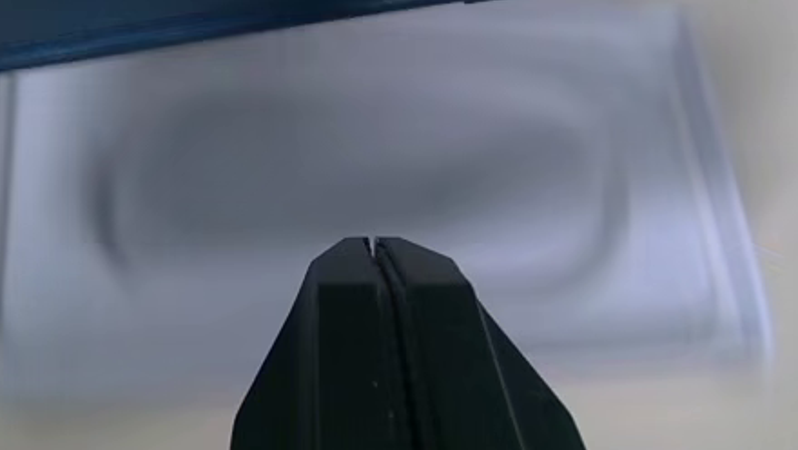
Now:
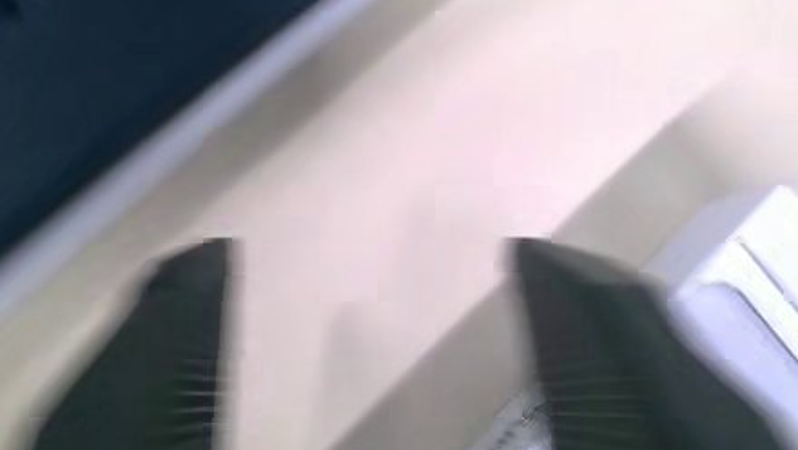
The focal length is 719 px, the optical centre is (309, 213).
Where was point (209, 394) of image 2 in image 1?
on the gripper
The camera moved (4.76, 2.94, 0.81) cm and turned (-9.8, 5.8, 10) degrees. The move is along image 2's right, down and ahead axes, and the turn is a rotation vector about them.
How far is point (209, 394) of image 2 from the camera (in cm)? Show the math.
In image 1: it moves with the camera, so can't triangulate
Estimated depth ≈ 7.8 cm
